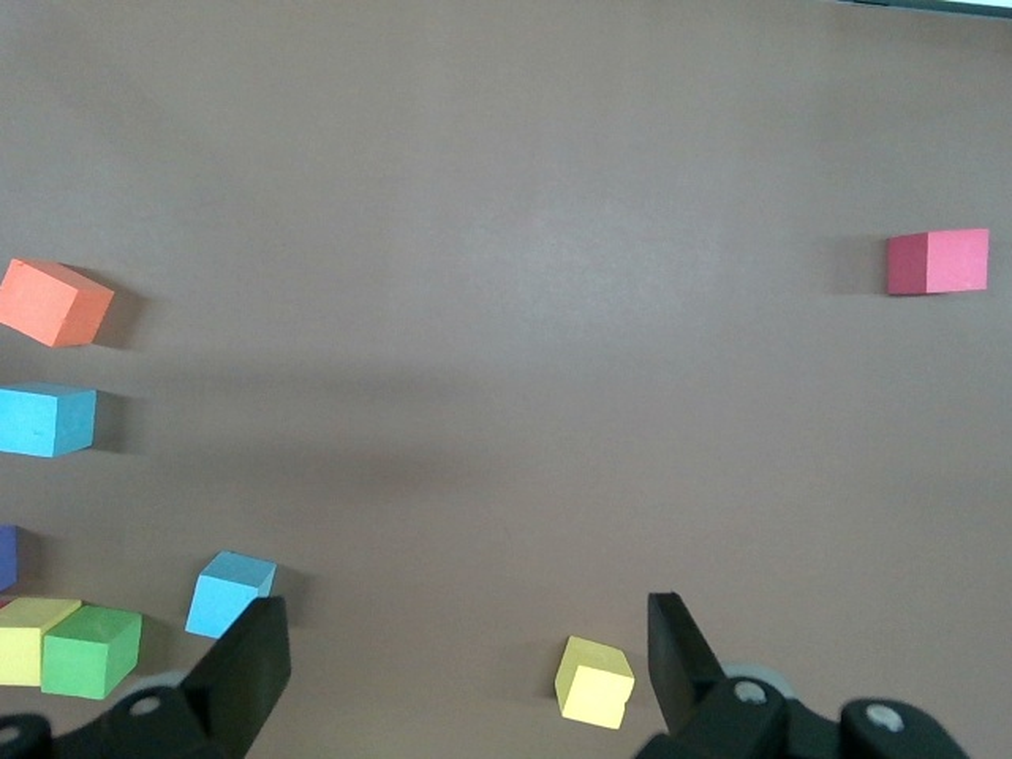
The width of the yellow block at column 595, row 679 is 77 millimetres.
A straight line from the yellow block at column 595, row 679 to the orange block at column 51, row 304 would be 633 millimetres long.
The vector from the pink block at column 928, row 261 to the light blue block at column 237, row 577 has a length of 746 millimetres.
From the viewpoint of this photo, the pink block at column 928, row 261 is 589 millimetres away.
